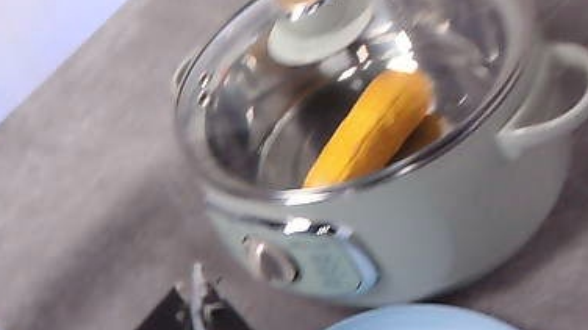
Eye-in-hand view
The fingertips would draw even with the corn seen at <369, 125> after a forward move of 34.8cm.
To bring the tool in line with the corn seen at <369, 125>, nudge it right.
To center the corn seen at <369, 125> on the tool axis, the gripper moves 12.2cm to the right and 7.7cm down.
